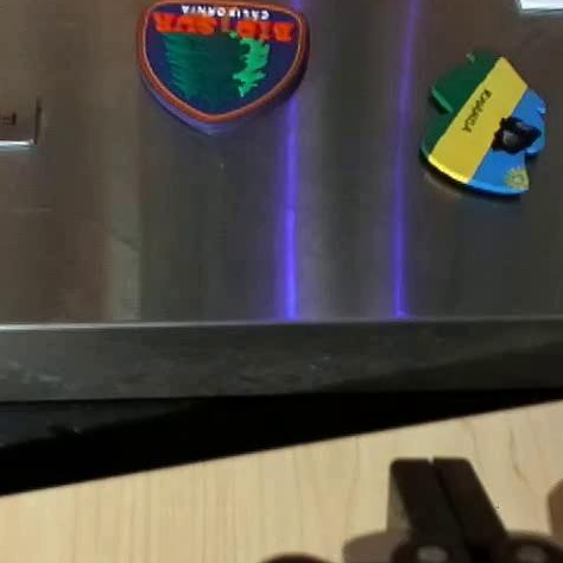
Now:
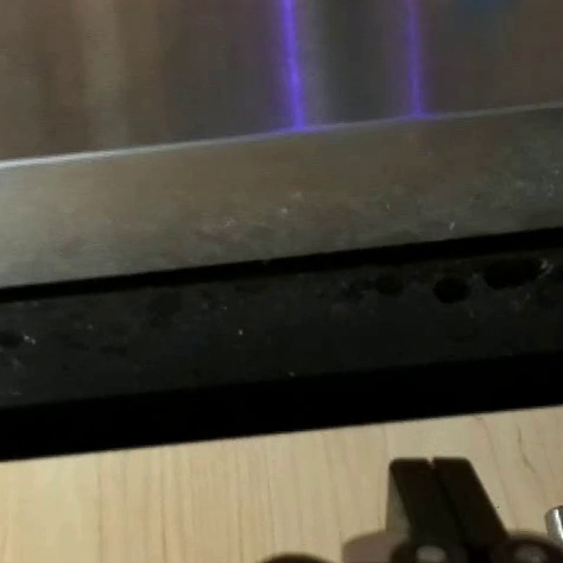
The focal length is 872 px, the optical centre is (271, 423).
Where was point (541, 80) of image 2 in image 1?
[527, 292]
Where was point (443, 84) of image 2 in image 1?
[451, 287]
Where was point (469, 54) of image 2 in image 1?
[473, 261]
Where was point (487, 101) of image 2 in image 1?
[485, 307]
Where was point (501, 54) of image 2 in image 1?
[499, 264]
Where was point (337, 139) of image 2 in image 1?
[364, 326]
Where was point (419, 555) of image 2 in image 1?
on the gripper
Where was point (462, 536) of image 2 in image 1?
on the gripper
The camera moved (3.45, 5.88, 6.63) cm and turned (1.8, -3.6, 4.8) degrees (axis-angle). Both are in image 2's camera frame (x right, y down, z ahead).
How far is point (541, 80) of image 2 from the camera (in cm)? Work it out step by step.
Same point in image 1: (527, 292)
Lens distortion: small
Without the rotation = (527, 292) rotated by (-1.8, 3.6, -4.8) degrees = (575, 294)
Disparity in y = 294 - 80 = 214 px
Pixels from centre = 294 - 423 = -129 px
Depth = (focal length × move down - pixels from centre × move ahead) / disparity = (872 × 5.88 - (-129) × 6.63) / 214 = (5127.36 - (-855.27)) / 214 = 5982.63 / 214 = 28.0 cm
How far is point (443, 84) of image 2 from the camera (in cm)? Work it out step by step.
Same point in image 1: (451, 287)
Lens distortion: small
Without the rotation = (451, 287) rotated by (-1.8, 3.6, -4.8) degrees = (497, 296)
Disparity in y = 296 - 84 = 212 px
Pixels from centre = 296 - 423 = -127 px
Depth = (focal length × move down - pixels from centre × move ahead) / disparity = (872 × 5.88 - (-127) × 6.63) / 212 = (5127.36 - (-842.01)) / 212 = 5969.37 / 212 = 28.2 cm
